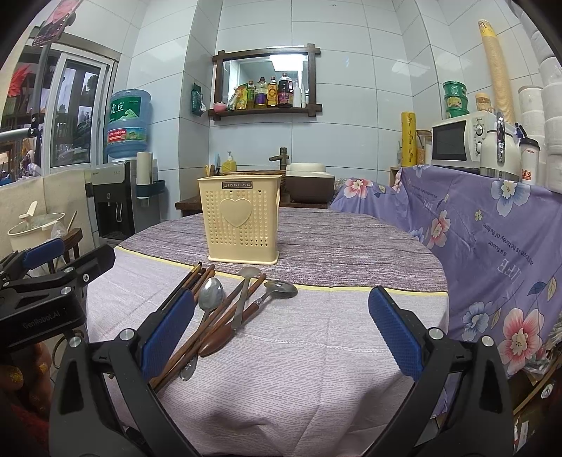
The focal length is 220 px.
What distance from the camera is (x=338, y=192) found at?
1.008 metres

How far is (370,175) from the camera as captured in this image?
1.361 metres

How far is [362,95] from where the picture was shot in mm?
1208

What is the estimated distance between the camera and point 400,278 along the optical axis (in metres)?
0.311

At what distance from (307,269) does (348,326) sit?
0.511ft

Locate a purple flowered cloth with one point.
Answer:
(492, 239)

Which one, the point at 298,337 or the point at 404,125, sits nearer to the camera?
the point at 298,337

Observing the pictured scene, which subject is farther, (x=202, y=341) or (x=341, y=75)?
(x=341, y=75)

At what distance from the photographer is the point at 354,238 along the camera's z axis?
514 millimetres

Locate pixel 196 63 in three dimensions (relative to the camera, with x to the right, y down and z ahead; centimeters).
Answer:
(-54.8, -105.5, 101.6)

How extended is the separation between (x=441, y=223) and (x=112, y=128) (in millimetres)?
1593

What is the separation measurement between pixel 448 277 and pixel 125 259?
943mm

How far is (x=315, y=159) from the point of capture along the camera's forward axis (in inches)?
54.05

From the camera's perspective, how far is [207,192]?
0.353m

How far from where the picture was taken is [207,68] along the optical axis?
1.164 metres

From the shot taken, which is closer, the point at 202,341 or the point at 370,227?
the point at 202,341

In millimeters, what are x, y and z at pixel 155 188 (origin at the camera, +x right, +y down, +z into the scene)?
(-647, -197, 959)

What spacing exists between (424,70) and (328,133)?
85.3cm
